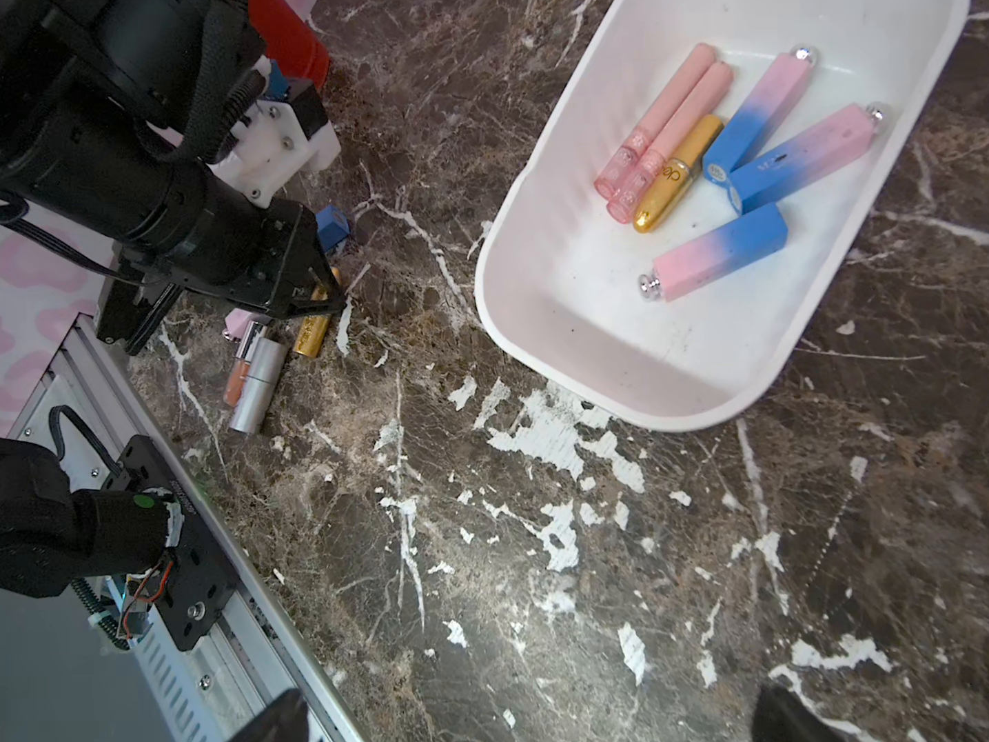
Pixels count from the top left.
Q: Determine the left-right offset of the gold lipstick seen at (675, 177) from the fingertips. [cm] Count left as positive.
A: -8.4
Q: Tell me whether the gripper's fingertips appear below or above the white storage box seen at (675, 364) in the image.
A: below
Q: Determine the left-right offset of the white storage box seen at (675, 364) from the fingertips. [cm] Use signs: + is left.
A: -8.4
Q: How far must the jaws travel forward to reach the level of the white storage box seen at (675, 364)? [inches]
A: 7.6
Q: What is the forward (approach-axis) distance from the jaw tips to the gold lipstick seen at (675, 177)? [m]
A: 0.240
